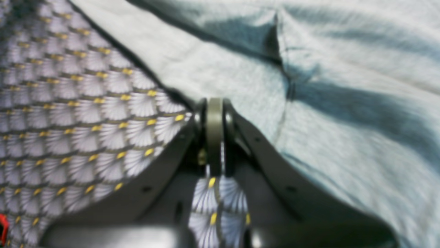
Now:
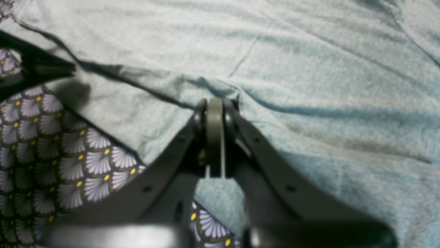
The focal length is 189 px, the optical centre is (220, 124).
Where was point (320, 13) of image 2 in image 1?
out of view
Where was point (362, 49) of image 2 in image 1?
out of view
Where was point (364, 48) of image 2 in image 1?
out of view
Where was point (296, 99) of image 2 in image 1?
[359, 22]
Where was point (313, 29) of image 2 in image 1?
out of view
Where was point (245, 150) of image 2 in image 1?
on the gripper
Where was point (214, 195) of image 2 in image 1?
hidden
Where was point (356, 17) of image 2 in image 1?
out of view
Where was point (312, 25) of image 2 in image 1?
out of view
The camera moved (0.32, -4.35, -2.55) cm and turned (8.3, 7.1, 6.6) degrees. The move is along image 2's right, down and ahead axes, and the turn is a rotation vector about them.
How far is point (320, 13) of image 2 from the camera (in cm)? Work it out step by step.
In image 1: out of view, so can't triangulate
Estimated depth ≈ 23.5 cm
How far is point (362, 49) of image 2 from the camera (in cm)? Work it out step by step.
In image 1: out of view, so can't triangulate
Estimated depth ≈ 21.7 cm
